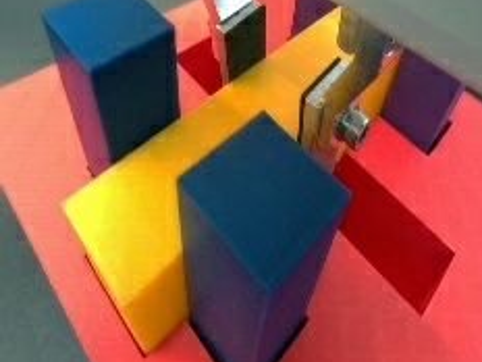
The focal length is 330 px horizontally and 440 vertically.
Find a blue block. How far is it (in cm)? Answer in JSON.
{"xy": [115, 55], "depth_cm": 9.4}
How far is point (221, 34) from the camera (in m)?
0.126
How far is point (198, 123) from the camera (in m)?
0.120
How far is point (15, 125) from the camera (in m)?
0.150
